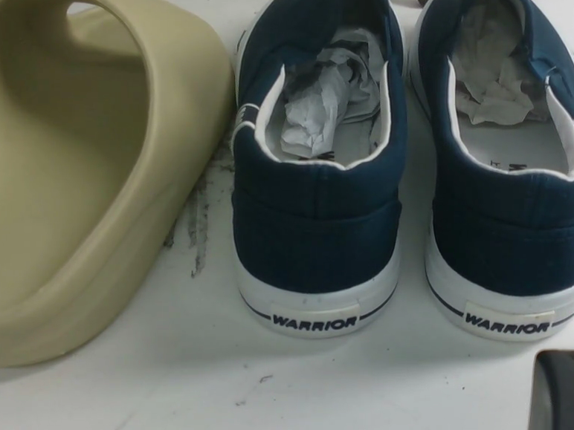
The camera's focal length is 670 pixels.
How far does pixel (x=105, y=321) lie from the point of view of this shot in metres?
0.297 metres.

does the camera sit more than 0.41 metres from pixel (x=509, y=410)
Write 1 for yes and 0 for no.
0

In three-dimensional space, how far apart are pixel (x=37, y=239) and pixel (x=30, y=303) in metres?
0.058 metres.

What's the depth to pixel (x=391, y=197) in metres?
0.267 metres.

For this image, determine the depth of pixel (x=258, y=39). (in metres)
0.329 metres.

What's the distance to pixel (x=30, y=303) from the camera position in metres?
0.263 metres.

